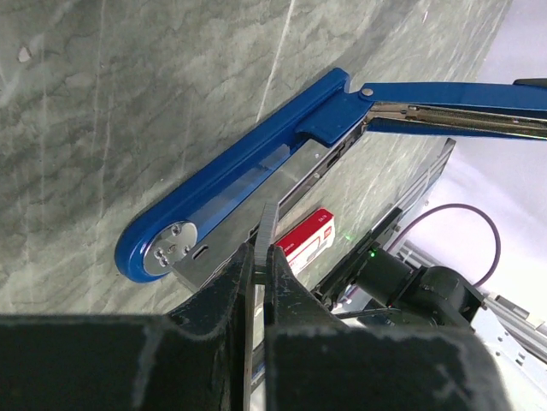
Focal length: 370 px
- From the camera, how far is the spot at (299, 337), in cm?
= 3.3
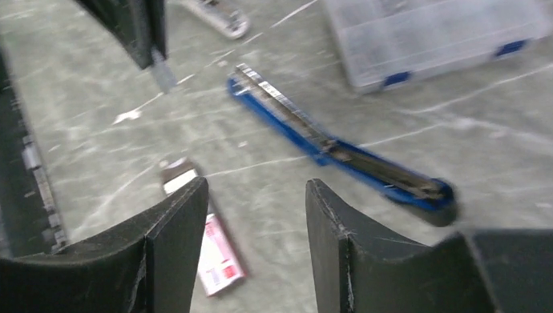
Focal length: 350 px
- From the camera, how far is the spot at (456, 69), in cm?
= 37.7
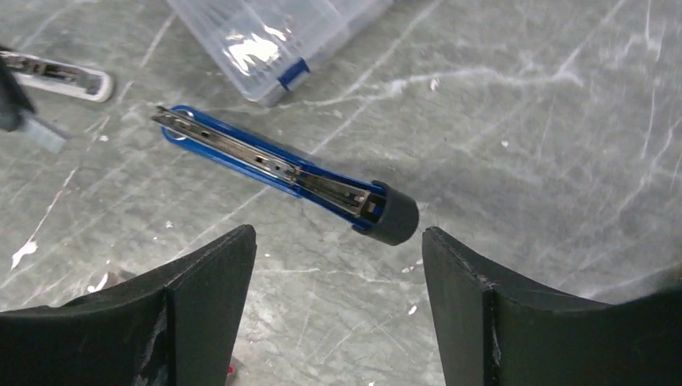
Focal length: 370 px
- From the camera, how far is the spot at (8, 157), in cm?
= 37.8
